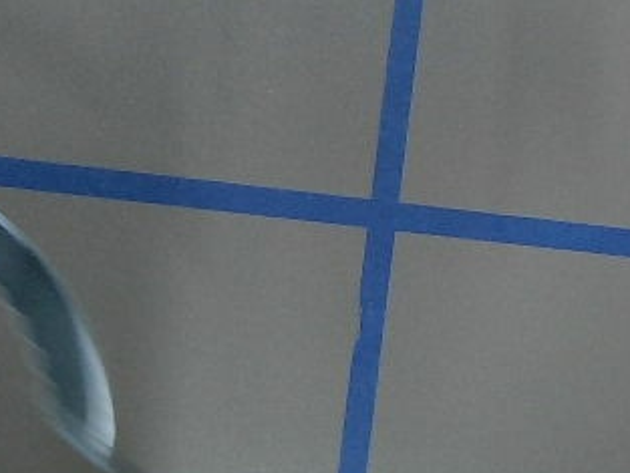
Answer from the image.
Question: Give me the depth of pixel [35, 113]. Report lengths in cm.
Answer: About 32.0cm

Question: Compute the depth of pixel [614, 449] in camera coordinates. Report lengths in cm.
Answer: About 33.1cm

Question: I want to know how far pixel [622, 190] is from the camera. Report lengths in cm.
Answer: About 32.9cm

Question: Depth estimate for pixel [254, 465], please. Report lengths in cm.
Answer: About 32.5cm

Question: Does pixel [13, 395] fall at a range of less than 80cm from the camera? (yes/no)
Answer: Yes

Question: Determine the distance from pixel [478, 41] to pixel [35, 113]. Report lengths in cm.
Answer: About 15.5cm

Question: How far off is pixel [478, 41] from whoever took this picture? Report lengths in cm.
Answer: About 32.6cm

Question: How far does pixel [317, 375] lie from the point of view of this shot? Report lengths in cm.
Answer: About 32.6cm

